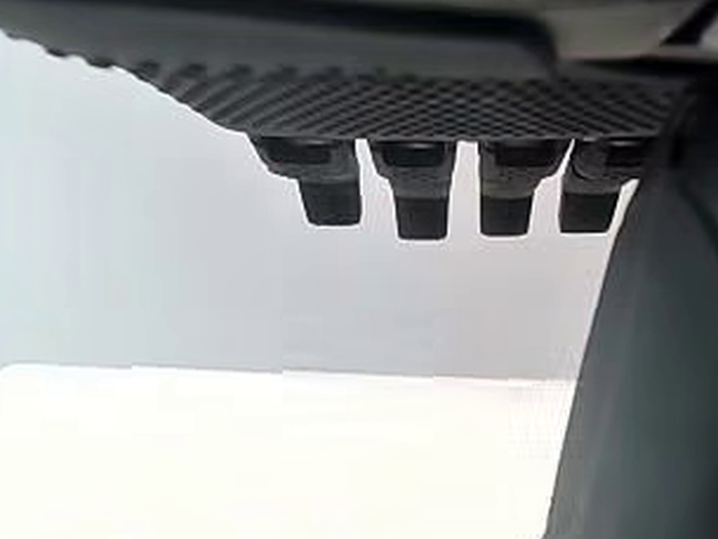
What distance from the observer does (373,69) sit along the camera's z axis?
0.06 meters

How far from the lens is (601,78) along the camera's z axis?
5.9 centimetres

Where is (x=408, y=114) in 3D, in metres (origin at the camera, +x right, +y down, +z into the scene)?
(0.006, -0.017, 0.076)

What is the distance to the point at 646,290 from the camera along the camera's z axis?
5.6cm

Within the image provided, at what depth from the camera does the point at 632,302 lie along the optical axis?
0.190 feet

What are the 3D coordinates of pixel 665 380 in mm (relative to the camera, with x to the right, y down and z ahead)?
(24, 9, 52)

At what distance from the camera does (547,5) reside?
5.0 cm

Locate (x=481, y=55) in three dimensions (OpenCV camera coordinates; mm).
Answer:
(10, -17, 57)

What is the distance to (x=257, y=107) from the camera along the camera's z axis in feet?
0.26

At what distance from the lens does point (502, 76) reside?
2.42 inches

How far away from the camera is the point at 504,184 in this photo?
0.13 metres

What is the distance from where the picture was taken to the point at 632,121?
0.07 metres
